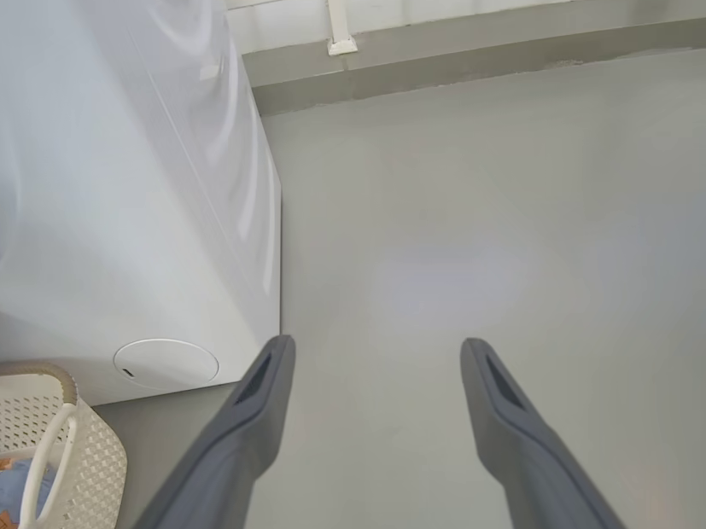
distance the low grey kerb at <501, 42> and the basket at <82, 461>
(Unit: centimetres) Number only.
104.7
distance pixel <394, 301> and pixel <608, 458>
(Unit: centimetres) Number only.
28.9
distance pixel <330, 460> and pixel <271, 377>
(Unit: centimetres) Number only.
38.2
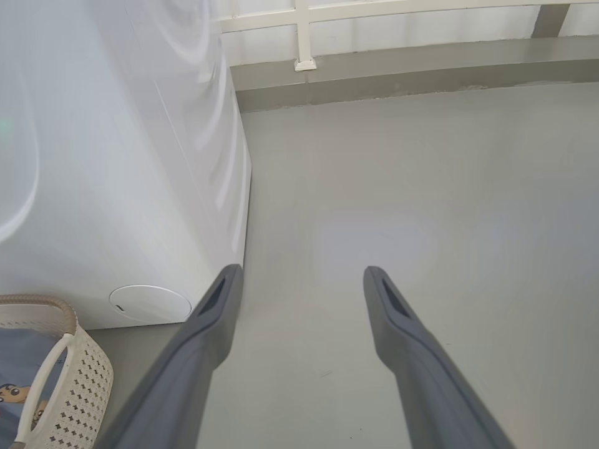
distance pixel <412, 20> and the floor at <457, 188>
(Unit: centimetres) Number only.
67.9
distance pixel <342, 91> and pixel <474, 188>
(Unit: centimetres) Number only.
48.0
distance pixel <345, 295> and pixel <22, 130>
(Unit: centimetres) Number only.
42.2
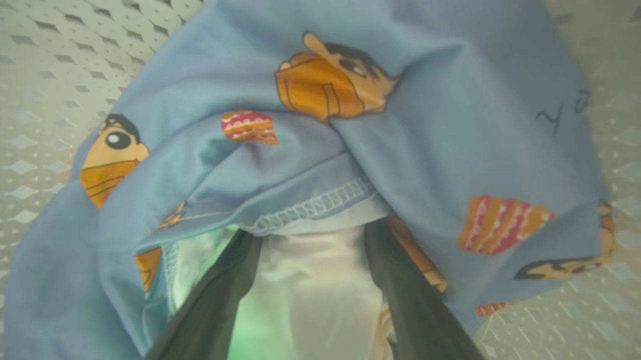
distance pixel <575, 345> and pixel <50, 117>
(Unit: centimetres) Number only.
34.4
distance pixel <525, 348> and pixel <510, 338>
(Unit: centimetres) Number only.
1.2
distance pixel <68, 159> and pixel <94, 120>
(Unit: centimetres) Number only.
2.8
